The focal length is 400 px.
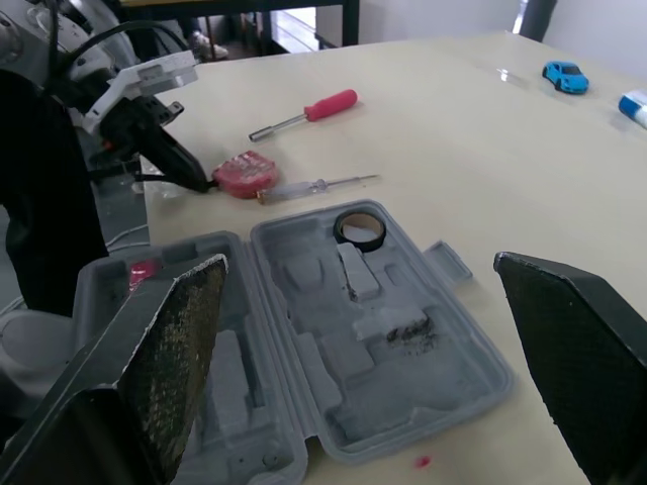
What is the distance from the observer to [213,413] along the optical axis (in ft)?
0.714

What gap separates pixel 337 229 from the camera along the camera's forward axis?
32.9 cm

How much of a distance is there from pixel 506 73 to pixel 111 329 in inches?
29.67

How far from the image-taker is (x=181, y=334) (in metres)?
0.072

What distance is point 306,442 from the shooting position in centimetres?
21.3

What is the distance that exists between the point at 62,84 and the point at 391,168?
313mm

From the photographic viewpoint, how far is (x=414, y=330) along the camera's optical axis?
0.260 metres

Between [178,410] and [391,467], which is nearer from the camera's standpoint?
[178,410]

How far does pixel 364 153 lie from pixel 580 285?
40.0 centimetres

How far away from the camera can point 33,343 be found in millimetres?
333

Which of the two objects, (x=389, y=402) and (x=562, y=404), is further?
(x=389, y=402)

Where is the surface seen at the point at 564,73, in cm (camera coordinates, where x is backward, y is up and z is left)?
(-60.5, 26.3, -37.3)

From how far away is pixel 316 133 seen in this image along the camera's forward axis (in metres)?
0.490

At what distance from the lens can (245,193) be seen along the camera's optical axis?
0.390 metres

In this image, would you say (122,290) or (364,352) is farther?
(122,290)

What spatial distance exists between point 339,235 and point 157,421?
268 mm

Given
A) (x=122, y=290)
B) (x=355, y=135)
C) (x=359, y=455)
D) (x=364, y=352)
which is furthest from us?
(x=355, y=135)

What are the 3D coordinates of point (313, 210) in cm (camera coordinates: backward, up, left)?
(-34.3, 2.8, 0.8)

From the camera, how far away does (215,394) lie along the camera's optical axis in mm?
224

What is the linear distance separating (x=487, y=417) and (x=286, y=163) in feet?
1.046

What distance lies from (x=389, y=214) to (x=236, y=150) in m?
0.218

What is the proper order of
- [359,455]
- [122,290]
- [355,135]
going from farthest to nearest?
[355,135], [122,290], [359,455]

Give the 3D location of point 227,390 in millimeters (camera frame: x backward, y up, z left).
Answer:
(-225, -83, 54)
